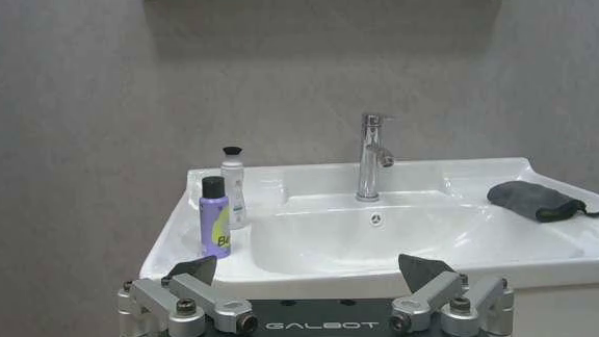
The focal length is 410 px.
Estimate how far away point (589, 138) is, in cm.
101.2
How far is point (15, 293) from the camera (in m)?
0.958
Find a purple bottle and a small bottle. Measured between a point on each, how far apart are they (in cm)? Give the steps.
Purple bottle: at (215, 215), depth ≈ 60.7 cm
Small bottle: at (231, 166), depth ≈ 71.7 cm
Difference across the image ≈ 7.3 cm
Depth difference = 71.7 - 60.7 = 11.0 cm
Total distance = sqrt(difference across the image^2 + depth difference^2) = sqrt(7.3^2 + 11.0^2) = 13.2 cm
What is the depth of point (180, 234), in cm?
63.4
